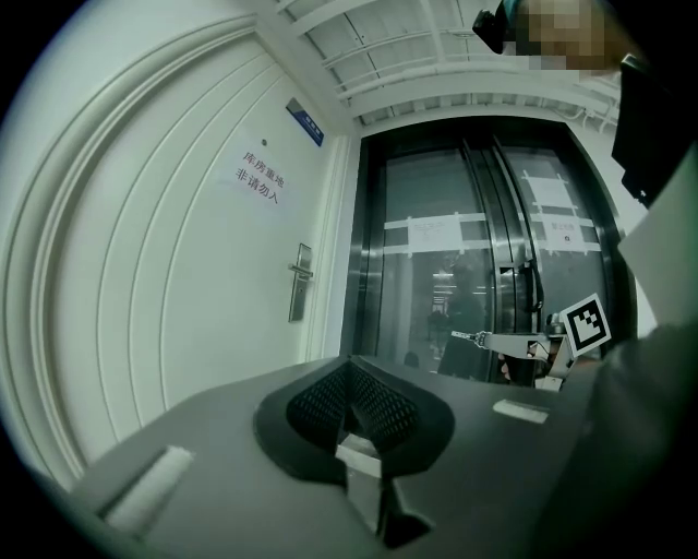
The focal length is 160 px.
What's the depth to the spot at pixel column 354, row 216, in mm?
about 1055 mm
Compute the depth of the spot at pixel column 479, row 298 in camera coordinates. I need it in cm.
about 74.0 cm
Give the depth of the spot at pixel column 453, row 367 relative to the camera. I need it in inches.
about 28.8 in
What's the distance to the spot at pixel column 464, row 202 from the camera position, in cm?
about 87.0 cm
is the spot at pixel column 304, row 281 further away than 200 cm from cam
no
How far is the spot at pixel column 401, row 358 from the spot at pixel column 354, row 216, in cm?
about 93.3 cm
